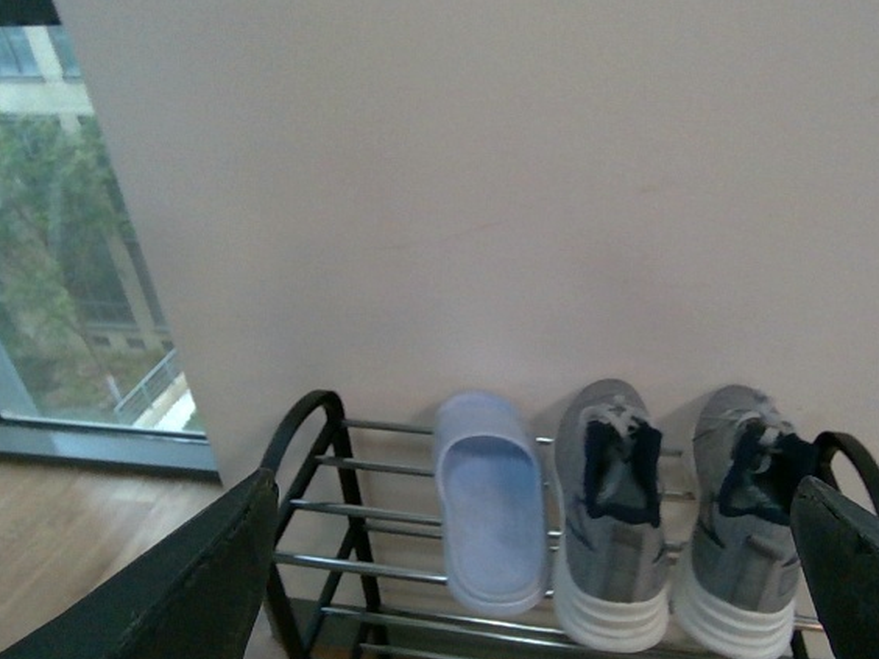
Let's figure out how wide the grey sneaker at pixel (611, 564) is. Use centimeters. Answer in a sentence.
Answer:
Edge to edge, the grey sneaker at pixel (611, 564) spans 7.3 cm.
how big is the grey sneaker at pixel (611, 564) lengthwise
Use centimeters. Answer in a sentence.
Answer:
The true length of the grey sneaker at pixel (611, 564), not its pixel size, is 21.6 cm.
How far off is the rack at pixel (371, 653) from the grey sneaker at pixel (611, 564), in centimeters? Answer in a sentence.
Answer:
The segment joining the grey sneaker at pixel (611, 564) and the rack at pixel (371, 653) has a length of 54.1 cm.
